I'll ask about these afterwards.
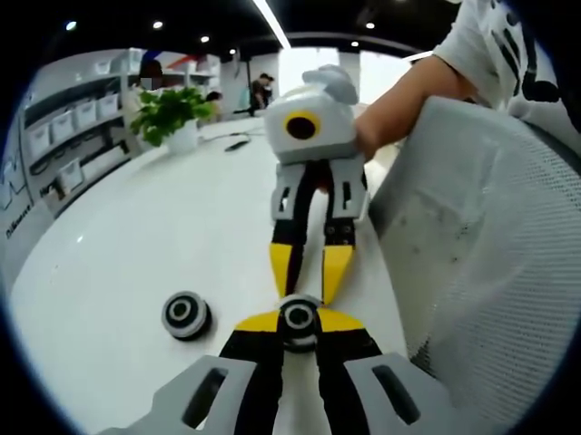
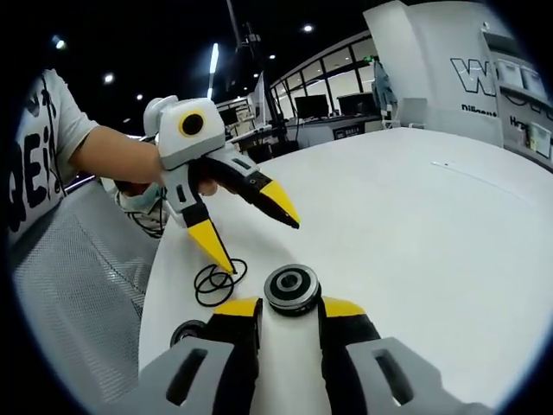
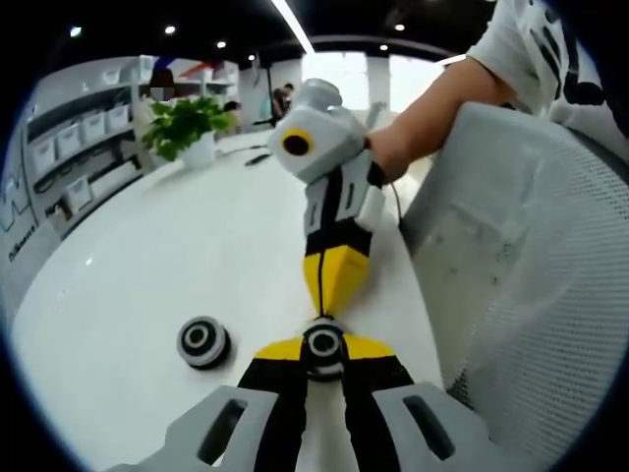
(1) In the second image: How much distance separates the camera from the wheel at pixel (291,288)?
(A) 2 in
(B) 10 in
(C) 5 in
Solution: (C)
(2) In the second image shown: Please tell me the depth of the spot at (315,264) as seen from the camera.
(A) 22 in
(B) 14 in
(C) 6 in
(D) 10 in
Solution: (C)
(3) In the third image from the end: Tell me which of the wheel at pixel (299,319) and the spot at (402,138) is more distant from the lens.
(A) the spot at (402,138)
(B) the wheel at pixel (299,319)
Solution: (A)
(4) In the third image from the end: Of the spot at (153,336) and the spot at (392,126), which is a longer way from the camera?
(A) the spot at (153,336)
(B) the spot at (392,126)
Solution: (B)
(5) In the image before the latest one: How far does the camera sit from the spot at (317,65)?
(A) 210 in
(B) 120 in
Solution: (B)
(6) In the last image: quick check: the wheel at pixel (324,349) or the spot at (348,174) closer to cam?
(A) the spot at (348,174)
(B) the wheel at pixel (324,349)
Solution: (B)
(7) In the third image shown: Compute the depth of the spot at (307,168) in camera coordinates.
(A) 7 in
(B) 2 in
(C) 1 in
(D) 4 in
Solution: (A)
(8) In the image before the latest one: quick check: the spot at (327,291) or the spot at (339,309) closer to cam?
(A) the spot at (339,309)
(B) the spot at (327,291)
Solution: (A)
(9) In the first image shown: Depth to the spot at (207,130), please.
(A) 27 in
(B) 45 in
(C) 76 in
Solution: (B)
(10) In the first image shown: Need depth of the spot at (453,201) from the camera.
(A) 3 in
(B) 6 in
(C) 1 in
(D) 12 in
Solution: (B)
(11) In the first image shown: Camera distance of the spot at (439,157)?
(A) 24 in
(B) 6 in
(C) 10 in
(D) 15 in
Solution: (B)
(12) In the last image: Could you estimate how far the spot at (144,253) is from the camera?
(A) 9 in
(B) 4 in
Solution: (A)
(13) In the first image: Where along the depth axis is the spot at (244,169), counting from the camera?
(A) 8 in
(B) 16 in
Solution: (B)
